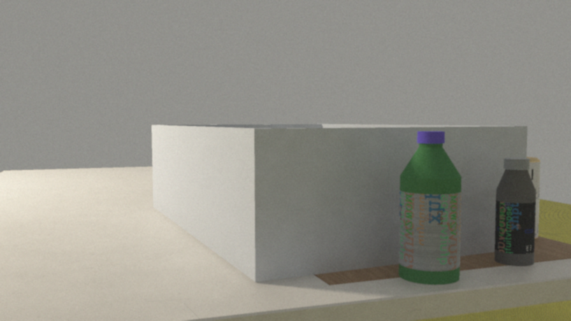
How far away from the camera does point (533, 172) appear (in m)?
0.82

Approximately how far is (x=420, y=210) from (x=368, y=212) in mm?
82

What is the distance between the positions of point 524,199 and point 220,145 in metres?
0.38

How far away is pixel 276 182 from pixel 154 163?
0.58 meters

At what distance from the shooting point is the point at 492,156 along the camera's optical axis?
2.467ft

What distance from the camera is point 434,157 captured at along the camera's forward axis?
61.7 centimetres

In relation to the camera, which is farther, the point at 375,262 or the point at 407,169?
the point at 375,262

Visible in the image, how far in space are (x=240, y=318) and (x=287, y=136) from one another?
0.682 ft

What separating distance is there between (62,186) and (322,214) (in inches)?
44.03

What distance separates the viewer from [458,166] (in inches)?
28.75

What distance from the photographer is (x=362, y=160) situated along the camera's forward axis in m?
0.67

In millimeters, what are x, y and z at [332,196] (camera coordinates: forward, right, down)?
(658, 55, 42)

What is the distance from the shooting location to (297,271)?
0.65 m

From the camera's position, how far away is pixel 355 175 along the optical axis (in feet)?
2.19

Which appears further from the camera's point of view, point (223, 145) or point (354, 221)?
point (223, 145)

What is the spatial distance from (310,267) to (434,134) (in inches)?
8.13

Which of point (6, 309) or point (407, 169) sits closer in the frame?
point (6, 309)

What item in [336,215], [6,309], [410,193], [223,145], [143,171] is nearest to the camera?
[6,309]

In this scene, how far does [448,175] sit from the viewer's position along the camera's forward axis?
0.61 metres

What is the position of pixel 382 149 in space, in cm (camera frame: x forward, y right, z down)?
(68.1, 11.7, -1.3)

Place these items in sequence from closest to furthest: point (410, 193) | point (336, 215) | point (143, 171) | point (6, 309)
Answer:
point (6, 309), point (410, 193), point (336, 215), point (143, 171)

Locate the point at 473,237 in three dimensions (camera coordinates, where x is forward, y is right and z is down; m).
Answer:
(0.748, 0.250, 0.103)

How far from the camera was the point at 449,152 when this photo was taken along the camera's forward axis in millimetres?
723
